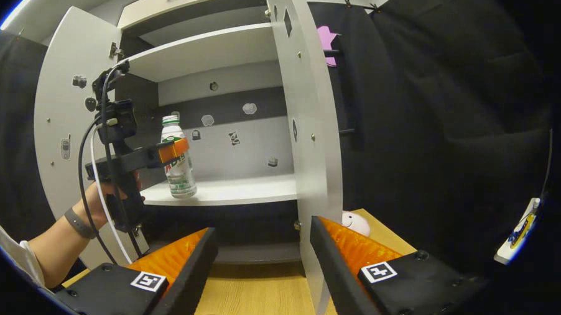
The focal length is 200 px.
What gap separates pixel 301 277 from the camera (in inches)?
19.56

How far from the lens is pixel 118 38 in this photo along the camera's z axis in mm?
307

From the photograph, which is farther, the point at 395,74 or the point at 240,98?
the point at 395,74

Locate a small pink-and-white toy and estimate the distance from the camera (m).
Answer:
[354, 219], 0.706 m

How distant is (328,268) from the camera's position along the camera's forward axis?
98 mm

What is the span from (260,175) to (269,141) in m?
0.127

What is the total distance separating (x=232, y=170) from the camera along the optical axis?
645 mm

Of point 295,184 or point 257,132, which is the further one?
point 257,132

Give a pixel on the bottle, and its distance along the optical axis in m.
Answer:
(179,168), 0.378 m

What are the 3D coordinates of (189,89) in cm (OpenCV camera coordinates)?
(-30.9, -26.2, 59.1)

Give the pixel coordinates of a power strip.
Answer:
[519,231]

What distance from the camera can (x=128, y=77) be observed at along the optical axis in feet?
1.318

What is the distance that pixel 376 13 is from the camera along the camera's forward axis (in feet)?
2.454

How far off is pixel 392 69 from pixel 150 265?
113.9 cm

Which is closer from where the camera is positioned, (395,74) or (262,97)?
(262,97)

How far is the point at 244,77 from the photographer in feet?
1.946

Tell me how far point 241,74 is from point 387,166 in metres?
0.816

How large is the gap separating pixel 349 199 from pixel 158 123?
924 mm

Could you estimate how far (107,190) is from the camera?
0.610ft

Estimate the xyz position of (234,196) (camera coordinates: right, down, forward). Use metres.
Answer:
(-0.099, 0.099, 0.419)

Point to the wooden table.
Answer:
[267, 300]
